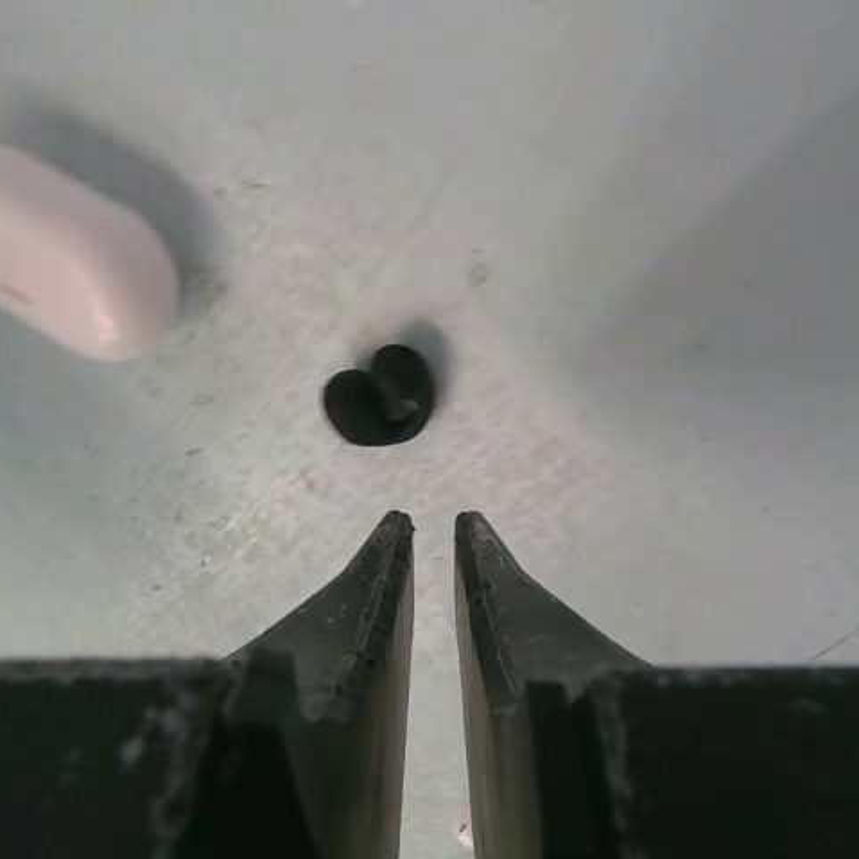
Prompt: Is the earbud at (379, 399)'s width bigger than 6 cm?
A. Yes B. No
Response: B

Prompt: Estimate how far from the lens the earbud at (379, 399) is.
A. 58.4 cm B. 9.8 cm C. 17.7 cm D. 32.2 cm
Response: C

